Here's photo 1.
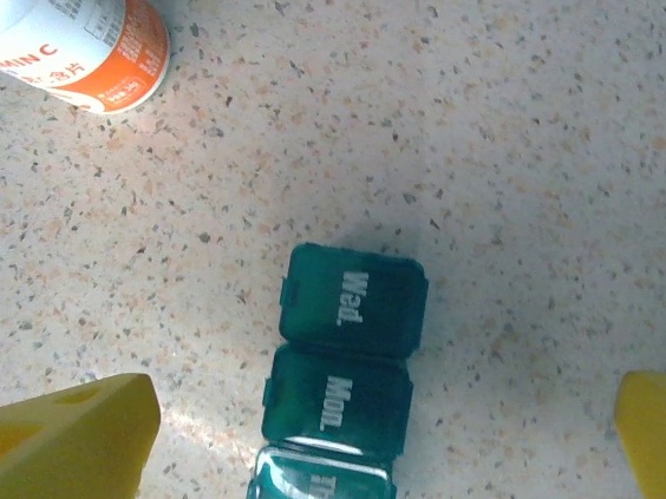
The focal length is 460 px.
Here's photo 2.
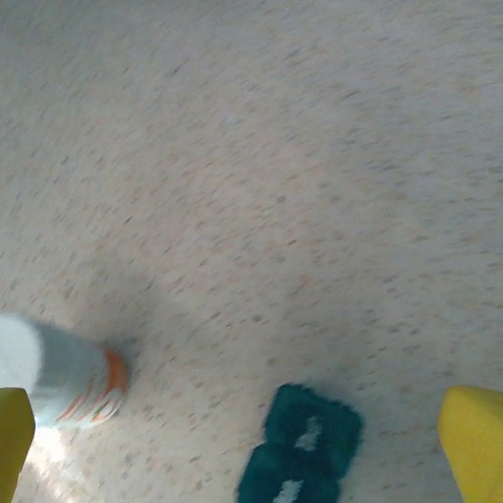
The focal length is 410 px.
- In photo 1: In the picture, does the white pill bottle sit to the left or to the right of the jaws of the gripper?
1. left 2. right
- 1
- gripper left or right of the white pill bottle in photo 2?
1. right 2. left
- 1
